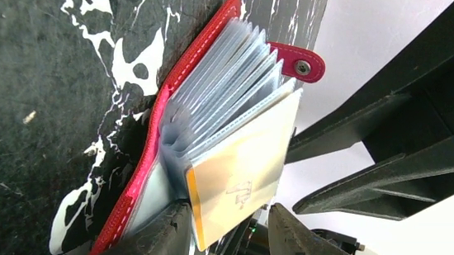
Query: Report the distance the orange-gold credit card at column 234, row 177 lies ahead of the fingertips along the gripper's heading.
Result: about 0.011m
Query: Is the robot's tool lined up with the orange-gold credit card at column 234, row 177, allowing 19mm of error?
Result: yes
